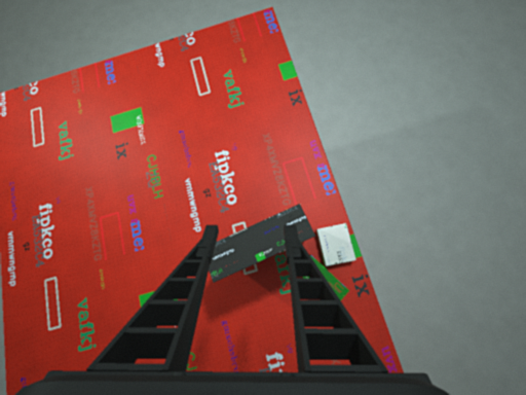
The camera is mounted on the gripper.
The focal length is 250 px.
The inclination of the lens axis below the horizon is 78 degrees.
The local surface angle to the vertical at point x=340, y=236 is 90 degrees.
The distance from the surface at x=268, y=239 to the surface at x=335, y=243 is 0.18 meters.
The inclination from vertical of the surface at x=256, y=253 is 90 degrees.
